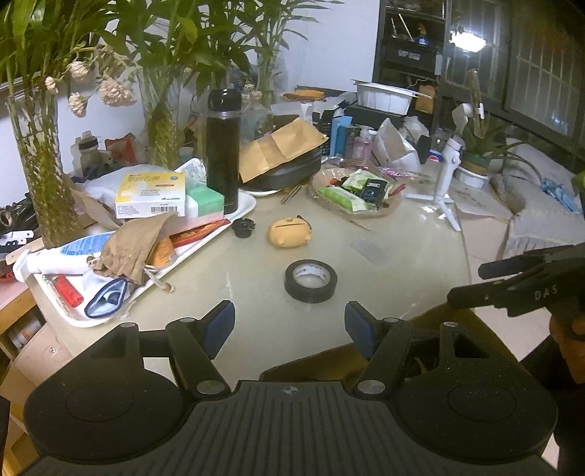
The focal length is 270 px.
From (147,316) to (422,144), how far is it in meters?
1.150

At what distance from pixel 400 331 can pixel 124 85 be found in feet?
0.871

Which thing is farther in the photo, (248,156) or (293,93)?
(293,93)

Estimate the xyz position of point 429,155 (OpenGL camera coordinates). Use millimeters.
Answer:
(677, 428, -1146)

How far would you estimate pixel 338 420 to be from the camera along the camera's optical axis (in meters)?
0.049

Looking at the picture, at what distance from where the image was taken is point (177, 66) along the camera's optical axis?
15.53 inches

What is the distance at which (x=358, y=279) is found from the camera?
0.395 metres

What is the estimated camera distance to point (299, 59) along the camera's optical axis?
51.70 inches

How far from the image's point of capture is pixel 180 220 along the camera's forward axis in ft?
1.347

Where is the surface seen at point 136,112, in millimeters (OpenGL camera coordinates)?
(-545, 466, -776)

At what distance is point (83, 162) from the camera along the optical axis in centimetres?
61.0

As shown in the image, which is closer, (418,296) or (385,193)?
(418,296)

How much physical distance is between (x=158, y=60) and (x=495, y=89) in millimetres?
2324

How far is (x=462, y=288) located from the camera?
0.183 m

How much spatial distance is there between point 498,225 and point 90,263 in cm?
157.2

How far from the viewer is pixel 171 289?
0.330m

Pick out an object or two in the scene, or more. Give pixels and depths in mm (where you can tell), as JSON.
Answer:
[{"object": "white tripod", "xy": [448, 165], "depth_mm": 567}, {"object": "snack basket", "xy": [354, 194]}, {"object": "white tray", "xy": [234, 216], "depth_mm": 478}, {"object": "black flask", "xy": [222, 150], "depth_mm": 452}, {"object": "small orange case", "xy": [290, 231], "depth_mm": 425}, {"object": "black tape roll", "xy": [311, 280]}]

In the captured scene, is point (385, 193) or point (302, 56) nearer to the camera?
point (385, 193)
